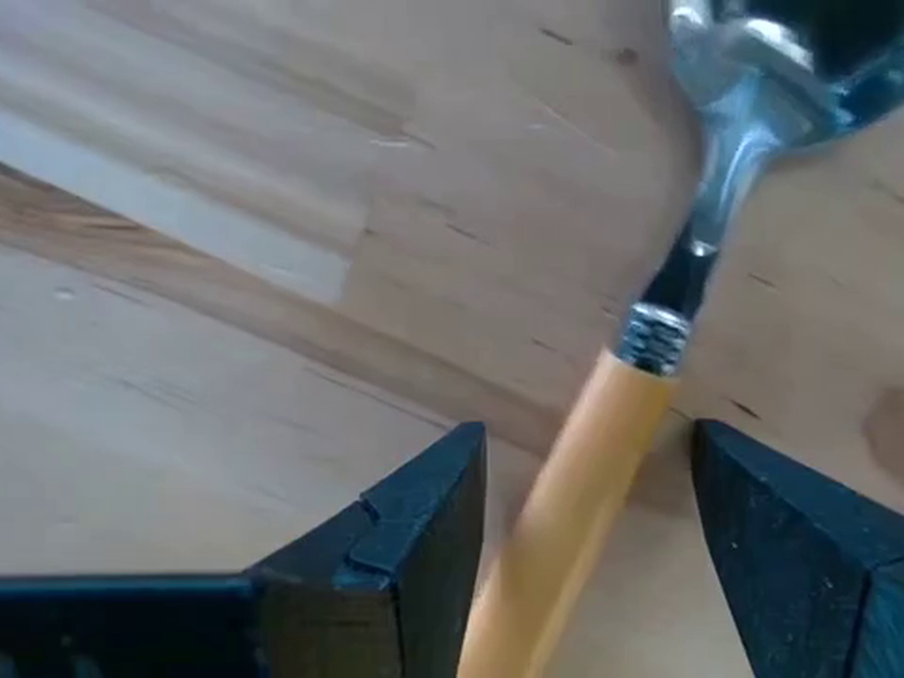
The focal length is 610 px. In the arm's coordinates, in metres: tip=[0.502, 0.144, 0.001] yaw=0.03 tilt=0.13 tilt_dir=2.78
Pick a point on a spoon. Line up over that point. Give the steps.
Spoon: pixel (797, 68)
Where the gripper would land: (597, 444)
Offset right in the image ~ 0.027 m
Offset up in the image ~ 0.062 m
Image right, in the arm's axes = (cos(yaw), sin(yaw)) = (cos(0.03), sin(0.03)) = (1.000, 0.030)
Image up, in the arm's axes = (-sin(yaw), cos(yaw)) = (-0.030, 1.000)
Move = offset right * image right + offset up * image up = 0.027 * (1.000, 0.030) + 0.062 * (-0.030, 1.000) = (0.025, 0.063) m
Target = tip + move = (0.502, 0.144) + (0.025, 0.063) = (0.527, 0.207) m
Length of the move = sqrt(0.025**2 + 0.063**2) = 0.068 m
Lined up before the move (within 0.02 m)? 0.068 >= 0.02, so no
